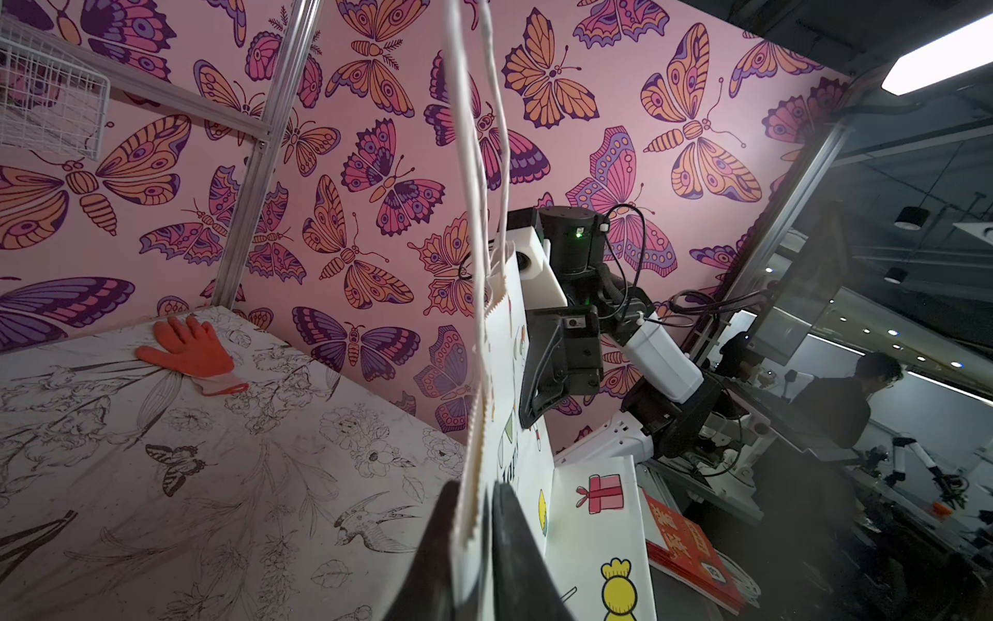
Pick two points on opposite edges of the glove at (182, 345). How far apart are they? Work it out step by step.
True span ≈ 17.4 cm
Edge pixels: (153, 329), (236, 375)
Span in pixels = √((236 − 153)² + (375 − 329)²) = 95 px
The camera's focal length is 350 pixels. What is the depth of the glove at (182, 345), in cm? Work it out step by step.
Depth = focal length × true span ÷ span in pixels = 350 × 17.4 ÷ 95 = 64.1 cm
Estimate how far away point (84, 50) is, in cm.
43.4
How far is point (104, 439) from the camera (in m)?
0.449
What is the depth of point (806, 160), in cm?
60.3
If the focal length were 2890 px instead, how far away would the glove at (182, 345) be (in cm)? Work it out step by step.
Depth = focal length × true span ÷ span in pixels = 2890 × 17.4 ÷ 95 = 529.3 cm
